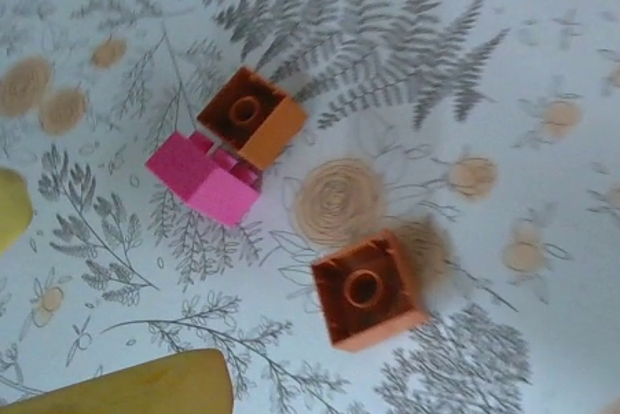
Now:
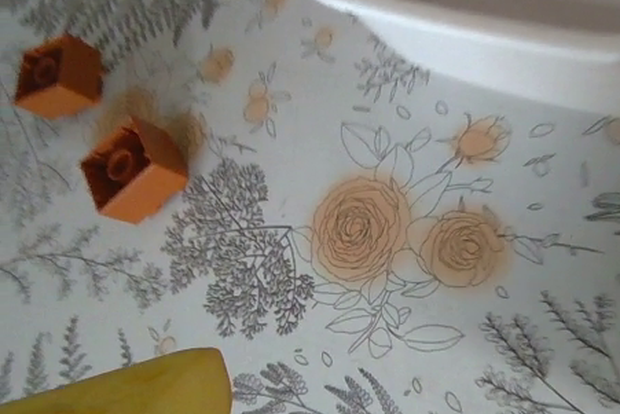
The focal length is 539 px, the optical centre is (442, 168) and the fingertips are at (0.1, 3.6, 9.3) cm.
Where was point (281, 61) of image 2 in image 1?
[560, 205]
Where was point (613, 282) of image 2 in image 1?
out of view
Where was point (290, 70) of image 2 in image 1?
[573, 223]
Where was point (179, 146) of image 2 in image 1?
[413, 264]
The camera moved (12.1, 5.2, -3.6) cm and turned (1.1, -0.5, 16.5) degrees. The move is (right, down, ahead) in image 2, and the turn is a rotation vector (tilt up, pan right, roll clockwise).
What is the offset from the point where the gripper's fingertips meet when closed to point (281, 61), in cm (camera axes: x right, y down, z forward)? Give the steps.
In image 1: (560, 205)
Lens distortion: small
Corrected for the turn = (560, 205) rotated by (-1.1, 0.5, -16.5) degrees = (572, 180)
Shift in x = 572 − 281 = 291 px
Pixels from centre = 572 − 442 = 130 px
Depth = (focal length × move right − pixels from centre × move ahead) ÷ shift = (539 × 12.1 − 130 × (-3.6)) ÷ 291 = (6521.9 − (-468)) ÷ 291 = 6989.9 ÷ 291 = 24.0 cm
Right of the camera = (x − centre x) × depth ÷ focal length = (281 − 442) × 24.0 ÷ 539 = -7.2 cm
Down from the camera = (y − centre y) × depth ÷ focal length = (61 − 168) × 24.0 ÷ 539 = -4.8 cm
From the fingertips = (right, down, depth) − fingertips = (-7.2, -4.8, 24.0) − (0.1, 3.6, 9.3) = (-7.3, -8.4, 14.7) cm
Between the fingers? no
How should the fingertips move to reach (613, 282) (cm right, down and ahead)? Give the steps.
In image 1: out of view, so can't triangulate
Depth by eye ≈ 16.2 cm
Right of the camera = (x − centre x) × depth ÷ focal length = (613 − 442) × 16.2 ÷ 539 = 5.1 cm
Down from the camera = (y − centre y) × depth ÷ focal length = (282 − 168) × 16.2 ÷ 539 = 3.4 cm
From the fingertips = (right, down, depth) − fingertips = (5.1, 3.4, 16.2) − (0.1, 3.6, 9.3) = (5.0, -0.2, 6.9) cm
Between the fingers? no
